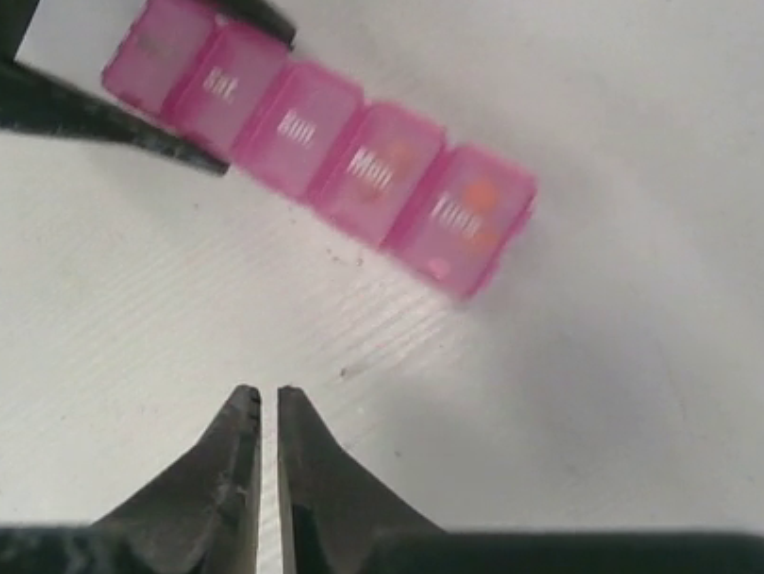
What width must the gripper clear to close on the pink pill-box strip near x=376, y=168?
approx. 0.039 metres
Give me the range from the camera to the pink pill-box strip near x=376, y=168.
approx. 0.214 metres
